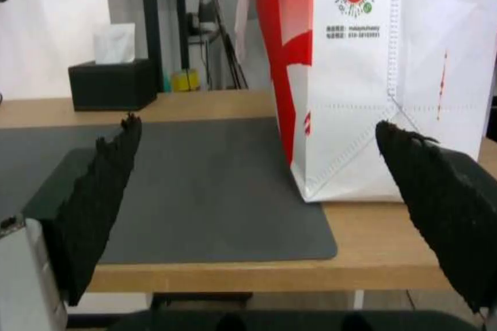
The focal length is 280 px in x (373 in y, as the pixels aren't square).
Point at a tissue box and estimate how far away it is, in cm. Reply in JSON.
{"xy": [125, 86], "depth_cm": 75.2}
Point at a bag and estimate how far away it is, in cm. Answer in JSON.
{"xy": [378, 11], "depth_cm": 31.5}
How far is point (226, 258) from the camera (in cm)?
30.9
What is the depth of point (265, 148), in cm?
52.6
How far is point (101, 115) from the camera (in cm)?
75.0
